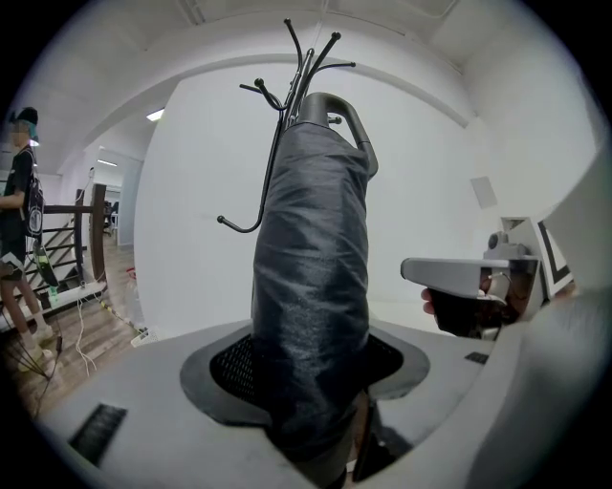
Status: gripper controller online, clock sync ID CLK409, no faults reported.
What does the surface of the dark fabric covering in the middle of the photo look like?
It is wrinkled and slightly shiny.
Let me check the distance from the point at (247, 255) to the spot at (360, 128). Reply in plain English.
My estimate is 26.6 inches.
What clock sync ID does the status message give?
CLK409
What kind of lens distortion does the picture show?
Fisheye distortion with dark corners
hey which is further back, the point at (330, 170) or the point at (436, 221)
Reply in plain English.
The point at (436, 221), I'd say.
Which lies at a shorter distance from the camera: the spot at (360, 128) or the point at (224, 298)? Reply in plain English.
Pretty sure it's the spot at (360, 128).
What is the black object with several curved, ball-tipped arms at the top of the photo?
A coat rack
